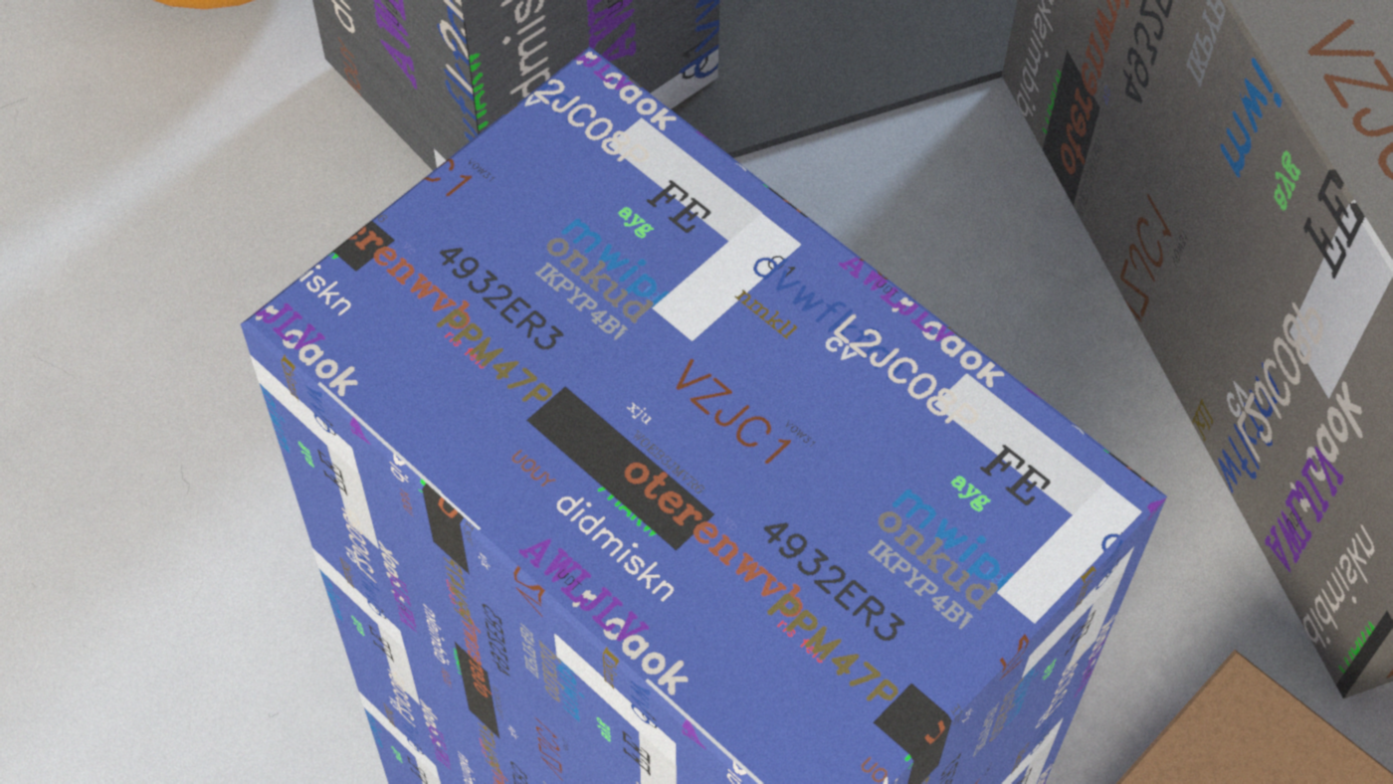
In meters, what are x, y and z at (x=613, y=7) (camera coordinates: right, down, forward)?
(-0.018, -0.083, 0.475)

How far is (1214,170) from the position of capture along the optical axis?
436 millimetres

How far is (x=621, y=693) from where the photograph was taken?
27.0 cm

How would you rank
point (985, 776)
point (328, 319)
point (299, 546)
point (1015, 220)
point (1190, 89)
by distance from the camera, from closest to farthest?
point (328, 319) < point (985, 776) < point (1190, 89) < point (299, 546) < point (1015, 220)

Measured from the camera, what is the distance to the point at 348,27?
501mm

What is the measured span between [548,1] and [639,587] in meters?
0.217

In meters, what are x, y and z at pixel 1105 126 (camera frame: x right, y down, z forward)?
(0.090, -0.058, 0.481)

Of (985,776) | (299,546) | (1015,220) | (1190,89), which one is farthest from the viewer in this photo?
(1015,220)

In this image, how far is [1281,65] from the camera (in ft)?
1.320

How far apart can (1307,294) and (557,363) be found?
0.611 ft

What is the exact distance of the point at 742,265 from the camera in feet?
0.958

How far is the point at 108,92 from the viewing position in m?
0.528

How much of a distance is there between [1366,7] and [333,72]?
245 mm

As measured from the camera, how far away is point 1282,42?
1.329ft

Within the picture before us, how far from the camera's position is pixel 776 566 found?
27.0 centimetres

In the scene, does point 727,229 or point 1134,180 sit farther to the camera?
point 1134,180

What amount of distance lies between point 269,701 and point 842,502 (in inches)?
8.32

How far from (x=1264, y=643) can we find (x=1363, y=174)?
0.114 m

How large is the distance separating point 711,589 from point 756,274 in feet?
0.152

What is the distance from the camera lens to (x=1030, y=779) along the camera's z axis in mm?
349

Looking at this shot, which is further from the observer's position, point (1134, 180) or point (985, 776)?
point (1134, 180)

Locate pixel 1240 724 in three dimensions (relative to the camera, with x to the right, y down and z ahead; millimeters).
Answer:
(102, 62, 413)

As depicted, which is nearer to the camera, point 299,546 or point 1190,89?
point 1190,89
